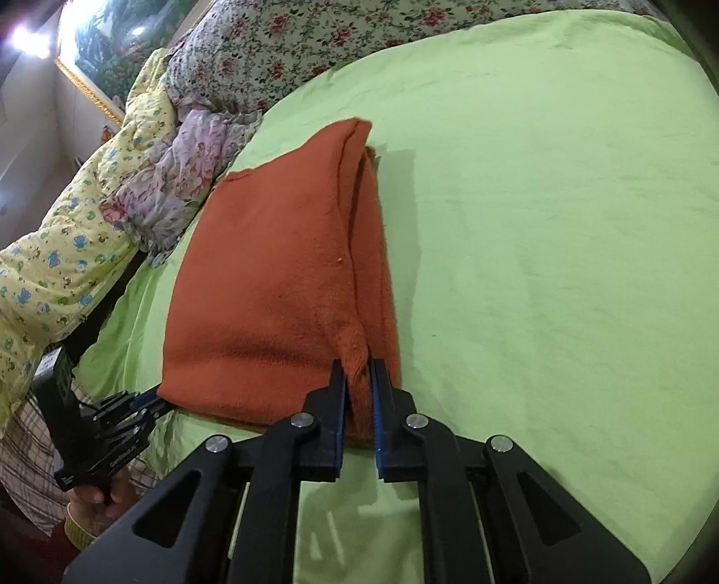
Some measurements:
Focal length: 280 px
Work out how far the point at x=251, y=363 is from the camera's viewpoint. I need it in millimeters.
151

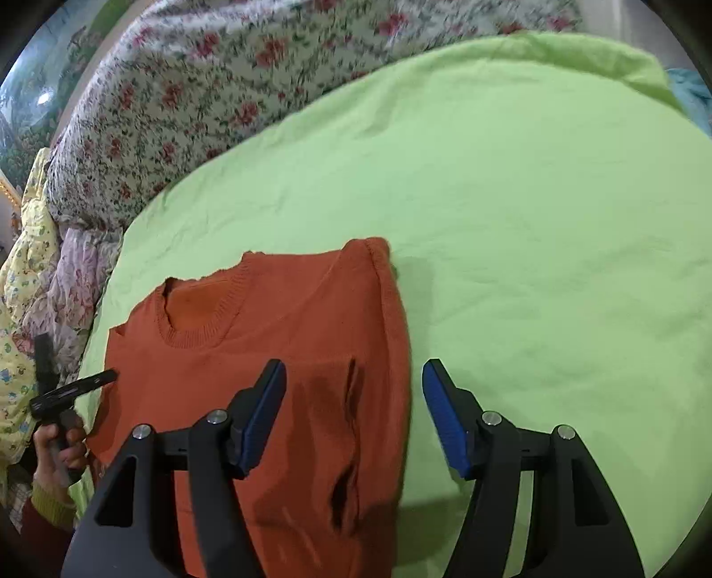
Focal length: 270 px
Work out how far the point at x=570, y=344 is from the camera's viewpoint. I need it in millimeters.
96

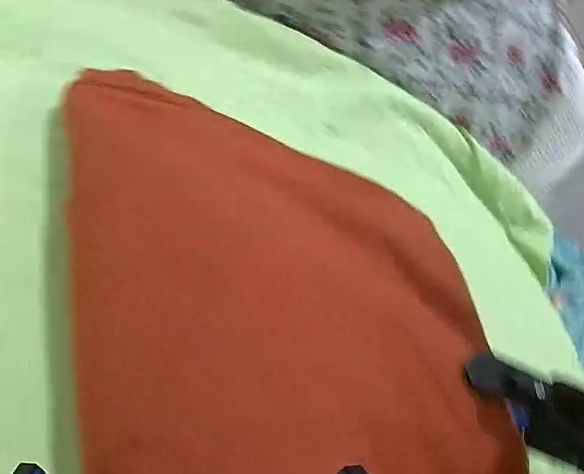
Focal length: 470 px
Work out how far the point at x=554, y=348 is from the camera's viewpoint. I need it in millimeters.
512

